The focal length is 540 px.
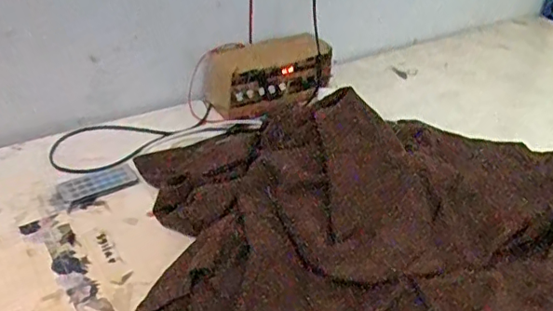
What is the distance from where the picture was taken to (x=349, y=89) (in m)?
0.570

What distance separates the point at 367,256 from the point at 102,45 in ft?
1.305

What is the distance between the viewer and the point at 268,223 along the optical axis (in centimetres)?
48.3

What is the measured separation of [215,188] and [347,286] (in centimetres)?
17.2

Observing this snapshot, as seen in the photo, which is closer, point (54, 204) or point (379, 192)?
point (379, 192)

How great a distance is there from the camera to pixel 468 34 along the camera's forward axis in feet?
3.500

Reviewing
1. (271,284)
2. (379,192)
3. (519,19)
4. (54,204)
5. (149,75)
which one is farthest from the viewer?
(519,19)

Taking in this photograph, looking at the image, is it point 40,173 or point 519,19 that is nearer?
point 40,173

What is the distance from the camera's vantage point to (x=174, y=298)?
46.1 centimetres

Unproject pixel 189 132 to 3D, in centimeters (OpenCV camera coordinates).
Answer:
(-11.4, -3.0, 70.3)

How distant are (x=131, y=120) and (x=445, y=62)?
54.4 cm

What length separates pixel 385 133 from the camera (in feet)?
1.837

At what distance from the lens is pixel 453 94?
34.34 inches

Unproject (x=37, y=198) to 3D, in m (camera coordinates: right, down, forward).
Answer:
(-0.261, 0.047, 0.586)

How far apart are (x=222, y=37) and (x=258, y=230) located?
433 millimetres

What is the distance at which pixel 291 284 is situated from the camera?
1.508 ft

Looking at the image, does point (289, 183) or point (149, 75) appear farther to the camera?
point (149, 75)

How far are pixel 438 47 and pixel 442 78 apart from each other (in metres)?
0.098

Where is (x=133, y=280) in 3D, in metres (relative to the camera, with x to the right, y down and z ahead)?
(-0.133, 0.117, 0.500)

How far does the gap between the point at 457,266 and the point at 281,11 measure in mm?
480

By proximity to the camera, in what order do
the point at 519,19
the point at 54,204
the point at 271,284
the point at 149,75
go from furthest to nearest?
the point at 519,19 > the point at 149,75 > the point at 54,204 > the point at 271,284

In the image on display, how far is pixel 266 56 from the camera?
794 mm

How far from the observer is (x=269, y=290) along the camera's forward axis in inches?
18.02
